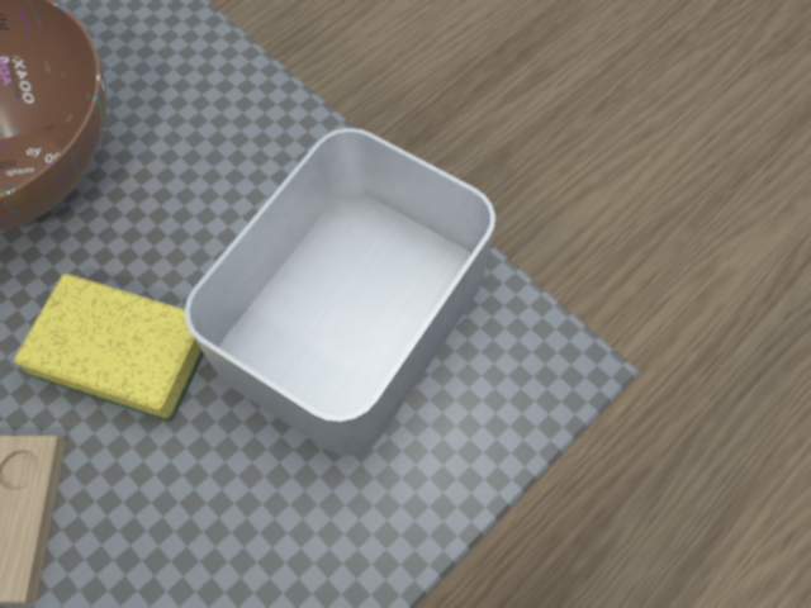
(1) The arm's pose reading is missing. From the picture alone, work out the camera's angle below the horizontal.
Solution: 65 deg.
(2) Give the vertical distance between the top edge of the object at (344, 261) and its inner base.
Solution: 62 millimeters.
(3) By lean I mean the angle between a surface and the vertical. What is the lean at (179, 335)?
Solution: 90 deg.
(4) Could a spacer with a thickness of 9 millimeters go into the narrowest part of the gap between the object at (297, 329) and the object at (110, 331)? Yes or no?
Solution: No.
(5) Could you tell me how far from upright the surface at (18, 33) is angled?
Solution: 23 deg.
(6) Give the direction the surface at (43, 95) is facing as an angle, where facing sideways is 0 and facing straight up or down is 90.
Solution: 43 deg.
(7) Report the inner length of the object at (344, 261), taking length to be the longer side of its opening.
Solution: 141 millimeters.
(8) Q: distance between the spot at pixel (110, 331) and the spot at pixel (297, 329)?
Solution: 99 millimeters.
